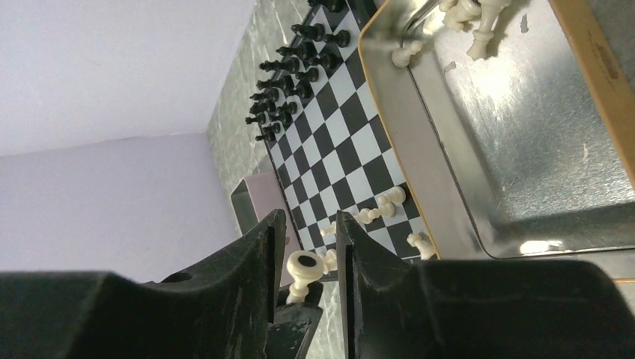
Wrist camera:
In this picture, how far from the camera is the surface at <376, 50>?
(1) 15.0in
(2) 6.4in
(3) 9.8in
3
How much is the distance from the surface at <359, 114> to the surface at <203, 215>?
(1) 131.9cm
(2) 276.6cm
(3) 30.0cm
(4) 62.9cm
4
